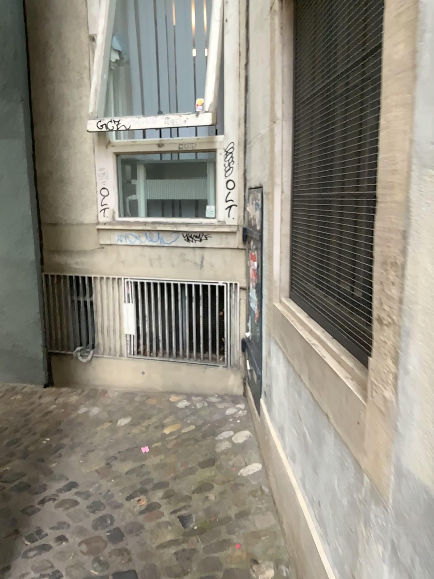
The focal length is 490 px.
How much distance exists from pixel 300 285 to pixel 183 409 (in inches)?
62.6

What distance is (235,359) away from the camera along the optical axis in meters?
3.35

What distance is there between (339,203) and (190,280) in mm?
1905

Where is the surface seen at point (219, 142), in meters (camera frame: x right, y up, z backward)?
(0.02, 0.89, -3.07)

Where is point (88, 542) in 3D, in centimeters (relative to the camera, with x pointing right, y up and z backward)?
(-54, -109, -204)

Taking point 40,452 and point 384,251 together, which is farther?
point 40,452

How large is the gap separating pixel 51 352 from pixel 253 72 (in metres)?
2.56

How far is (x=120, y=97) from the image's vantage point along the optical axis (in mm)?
3619

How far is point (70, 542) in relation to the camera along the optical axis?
80.4 inches

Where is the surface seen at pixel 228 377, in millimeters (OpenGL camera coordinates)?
(87, -670, -3436)

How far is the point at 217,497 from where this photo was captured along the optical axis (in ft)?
7.50

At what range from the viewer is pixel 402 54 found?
875 millimetres

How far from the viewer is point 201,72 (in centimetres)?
356

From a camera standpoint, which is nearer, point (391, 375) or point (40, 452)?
point (391, 375)

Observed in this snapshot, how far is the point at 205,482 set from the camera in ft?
7.93

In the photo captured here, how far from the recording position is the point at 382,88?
0.95 meters

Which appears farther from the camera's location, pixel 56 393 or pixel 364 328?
pixel 56 393

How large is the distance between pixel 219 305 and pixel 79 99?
5.59 ft

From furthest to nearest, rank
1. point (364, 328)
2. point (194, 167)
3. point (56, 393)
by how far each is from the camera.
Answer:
1. point (56, 393)
2. point (194, 167)
3. point (364, 328)

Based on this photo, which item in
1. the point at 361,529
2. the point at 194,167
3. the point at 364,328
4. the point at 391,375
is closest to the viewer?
the point at 391,375

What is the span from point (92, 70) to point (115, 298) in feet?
5.15

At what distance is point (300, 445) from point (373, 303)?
0.90 meters

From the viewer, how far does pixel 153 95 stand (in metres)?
3.68
